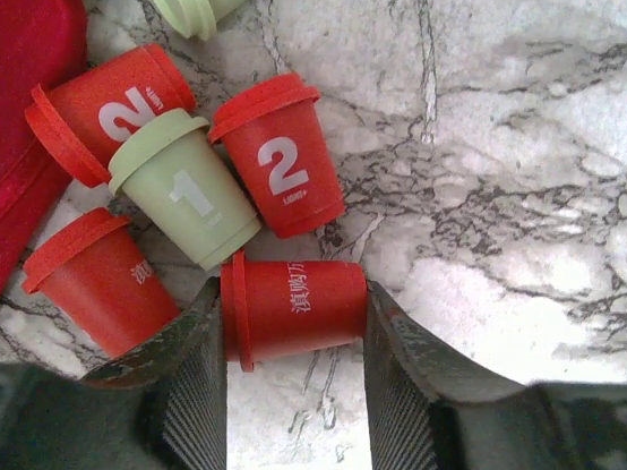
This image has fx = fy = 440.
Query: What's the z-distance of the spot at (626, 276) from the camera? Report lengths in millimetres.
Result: 152
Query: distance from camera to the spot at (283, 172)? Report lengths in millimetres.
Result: 127
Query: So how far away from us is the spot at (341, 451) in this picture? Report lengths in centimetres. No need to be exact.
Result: 15
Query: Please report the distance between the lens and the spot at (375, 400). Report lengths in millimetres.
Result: 106
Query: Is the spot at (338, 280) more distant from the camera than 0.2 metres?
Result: Nope.
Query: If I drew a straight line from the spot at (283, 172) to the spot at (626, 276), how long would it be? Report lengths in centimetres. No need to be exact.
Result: 12
